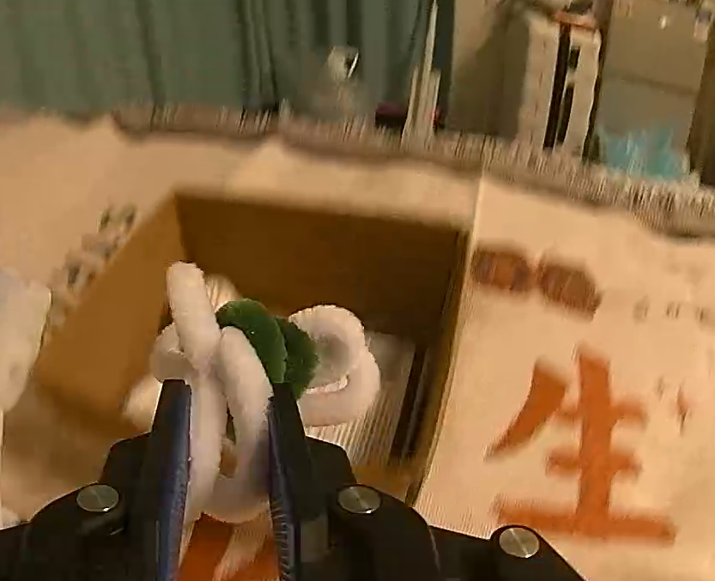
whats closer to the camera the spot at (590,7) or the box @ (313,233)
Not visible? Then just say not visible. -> The box @ (313,233).
